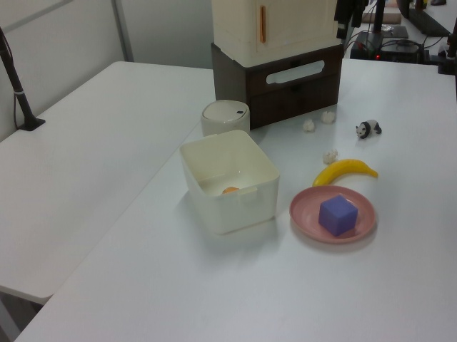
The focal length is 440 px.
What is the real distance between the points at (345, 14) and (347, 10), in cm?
1.0
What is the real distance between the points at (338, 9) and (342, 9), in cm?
0.8
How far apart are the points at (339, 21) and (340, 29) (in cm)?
3.0
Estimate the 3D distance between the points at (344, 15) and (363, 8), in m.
0.119
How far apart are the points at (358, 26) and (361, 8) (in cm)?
4.2
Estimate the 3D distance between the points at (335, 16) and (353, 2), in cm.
5.1
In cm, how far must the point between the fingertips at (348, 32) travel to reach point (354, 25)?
4.4
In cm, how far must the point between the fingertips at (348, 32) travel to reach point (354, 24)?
4.4
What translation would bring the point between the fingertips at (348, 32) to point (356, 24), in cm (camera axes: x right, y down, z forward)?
2.6, -2.7, 2.4
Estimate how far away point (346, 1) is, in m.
0.927
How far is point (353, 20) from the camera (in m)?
1.054
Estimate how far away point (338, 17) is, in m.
0.953
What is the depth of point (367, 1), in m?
1.031
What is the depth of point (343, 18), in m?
0.948
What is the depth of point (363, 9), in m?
1.029
